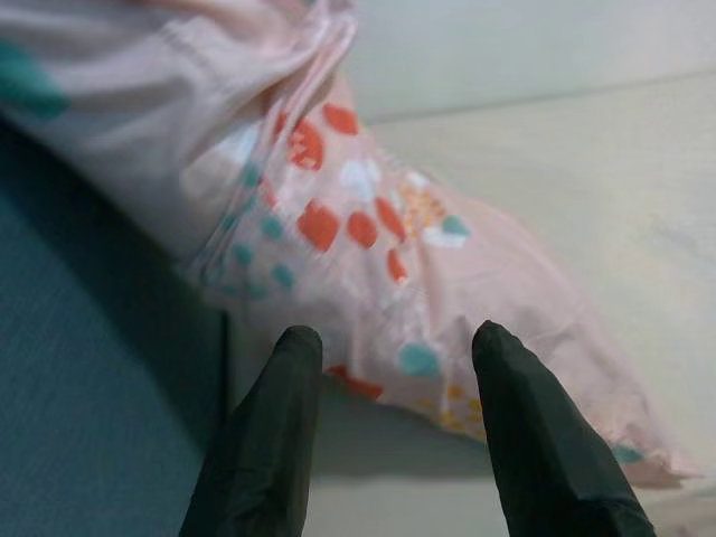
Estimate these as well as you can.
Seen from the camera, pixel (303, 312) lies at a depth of 28 cm.
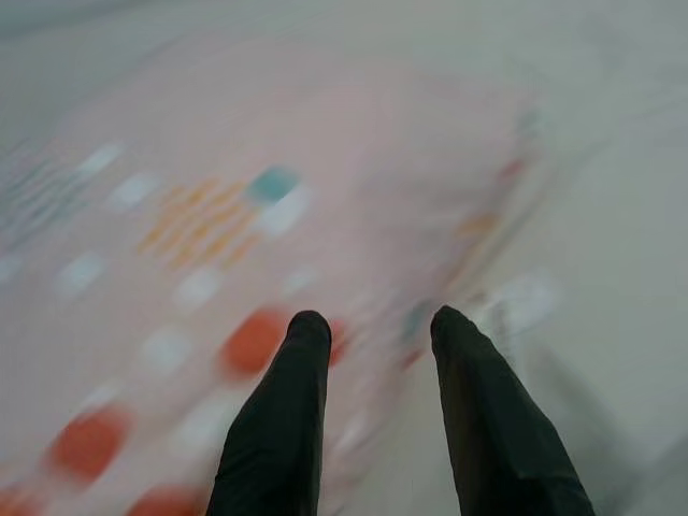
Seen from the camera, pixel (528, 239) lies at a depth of 39 cm.
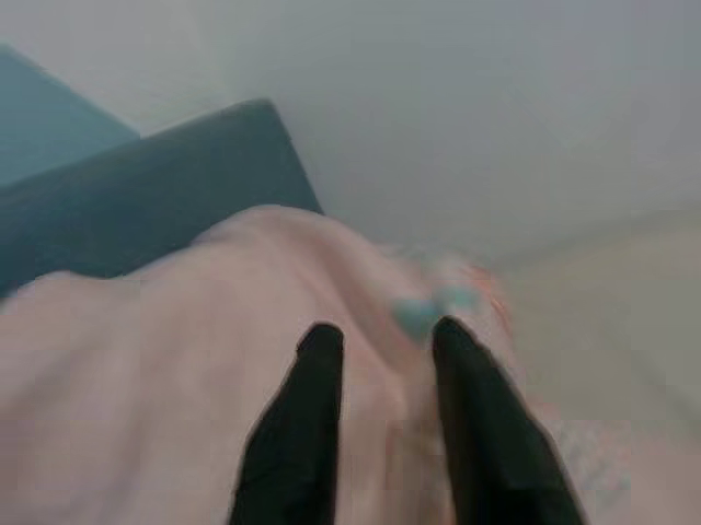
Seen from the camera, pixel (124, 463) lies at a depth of 14 cm.
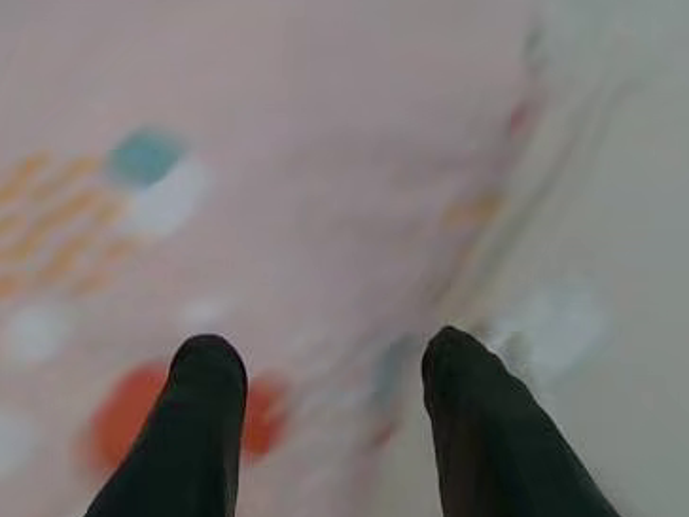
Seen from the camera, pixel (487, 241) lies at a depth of 43 cm.
